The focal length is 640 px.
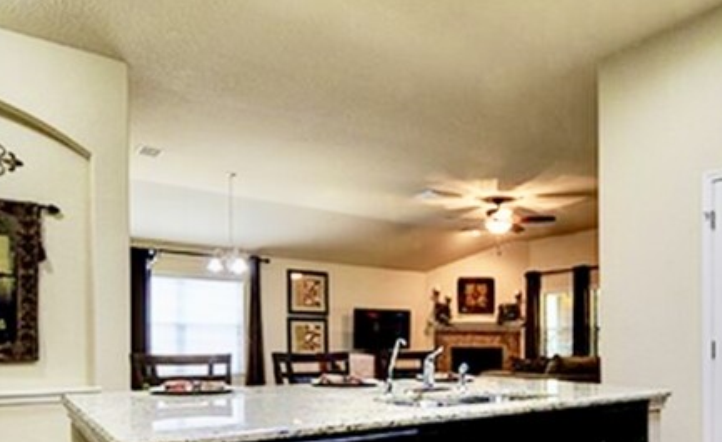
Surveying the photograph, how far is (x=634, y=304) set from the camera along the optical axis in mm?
3859

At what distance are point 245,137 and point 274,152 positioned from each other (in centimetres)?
50

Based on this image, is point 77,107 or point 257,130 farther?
point 257,130

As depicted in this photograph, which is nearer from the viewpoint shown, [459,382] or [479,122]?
[459,382]

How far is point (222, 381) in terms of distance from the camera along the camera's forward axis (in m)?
2.88

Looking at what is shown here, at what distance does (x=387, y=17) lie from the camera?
395cm

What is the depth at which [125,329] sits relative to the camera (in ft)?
14.6

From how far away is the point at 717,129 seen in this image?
3535 millimetres

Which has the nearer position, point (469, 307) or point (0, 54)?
point (0, 54)

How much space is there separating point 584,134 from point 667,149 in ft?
6.61

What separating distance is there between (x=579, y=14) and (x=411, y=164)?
327 centimetres

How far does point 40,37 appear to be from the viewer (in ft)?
14.3

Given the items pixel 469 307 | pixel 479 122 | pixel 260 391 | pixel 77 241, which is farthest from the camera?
pixel 469 307

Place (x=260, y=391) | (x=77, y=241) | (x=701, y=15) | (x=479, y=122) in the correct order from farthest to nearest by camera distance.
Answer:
(x=479, y=122) → (x=77, y=241) → (x=701, y=15) → (x=260, y=391)

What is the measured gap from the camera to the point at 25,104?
4319 millimetres

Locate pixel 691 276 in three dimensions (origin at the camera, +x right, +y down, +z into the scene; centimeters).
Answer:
(194, 33, 355)

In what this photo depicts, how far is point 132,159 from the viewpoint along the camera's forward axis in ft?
22.9

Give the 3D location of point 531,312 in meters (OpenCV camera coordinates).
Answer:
(2.95, 1.60, 10.62)

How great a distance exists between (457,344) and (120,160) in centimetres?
818

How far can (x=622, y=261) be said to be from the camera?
156 inches

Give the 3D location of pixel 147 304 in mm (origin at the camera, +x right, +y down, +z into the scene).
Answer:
(-3006, 1261, 9521)

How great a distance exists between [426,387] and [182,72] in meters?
3.16

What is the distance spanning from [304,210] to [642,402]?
6757mm
